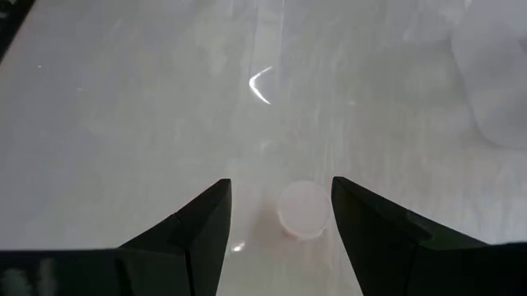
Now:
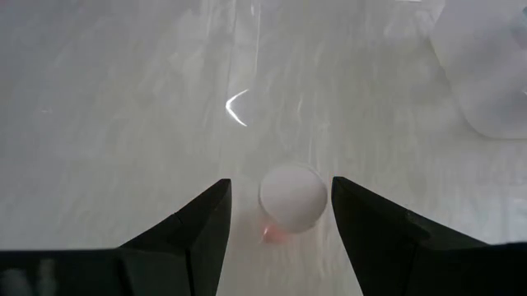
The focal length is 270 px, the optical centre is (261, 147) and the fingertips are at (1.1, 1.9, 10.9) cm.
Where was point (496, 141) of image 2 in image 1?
[505, 149]
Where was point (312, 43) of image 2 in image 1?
[333, 45]
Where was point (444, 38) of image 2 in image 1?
[464, 43]
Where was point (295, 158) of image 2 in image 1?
[310, 159]
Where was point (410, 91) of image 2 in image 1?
[427, 97]
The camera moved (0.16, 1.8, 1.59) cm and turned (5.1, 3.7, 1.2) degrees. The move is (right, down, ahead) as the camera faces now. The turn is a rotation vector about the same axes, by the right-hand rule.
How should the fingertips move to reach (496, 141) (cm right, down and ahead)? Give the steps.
In image 1: (505, 149)
Lens distortion: small
Corrected for the turn = (505, 149) rotated by (-5.1, -3.7, -1.2) degrees = (476, 168)
Disparity in y = 168 - 141 = 27 px
Pixels from centre = 168 - 147 = 21 px
Depth = (focal length * move down - pixels from centre * move ahead) / disparity = (270 * 1.8 - 21 * 1.59) / 27 = (486 - 33.39) / 27 = 452.61 / 27 = 16.8 cm
Right of the camera: about 14.9 cm
Down from the camera: about -0.4 cm
From the fingertips = (right, down, depth) - fingertips = (14.9, -0.4, 16.8) - (1.1, 1.9, 10.9) = (13.8, -2.3, 5.9) cm
Between the fingers? no
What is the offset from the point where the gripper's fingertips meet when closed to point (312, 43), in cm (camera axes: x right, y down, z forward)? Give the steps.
In image 1: (333, 45)
Lens distortion: small
Corrected for the turn = (333, 45) rotated by (-5.1, -3.7, -1.2) degrees = (311, 72)
Disparity in y = 72 - 43 = 29 px
Pixels from centre = 72 - 147 = -75 px
Depth = (focal length * move down - pixels from centre * move ahead) / disparity = (270 * 1.8 - (-75) * 1.59) / 29 = (486 - (-119.25)) / 29 = 605.25 / 29 = 20.9 cm
Right of the camera = (x - centre x) * depth / focal length = (312 - 261) * 20.9 / 270 = 3.9 cm
Down from the camera = (y - centre y) * depth / focal length = (43 - 147) * 20.9 / 270 = -8.1 cm
From the fingertips = (right, down, depth) - fingertips = (3.9, -8.1, 20.9) - (1.1, 1.9, 10.9) = (2.8, -10.0, 10.0) cm
Between the fingers? no
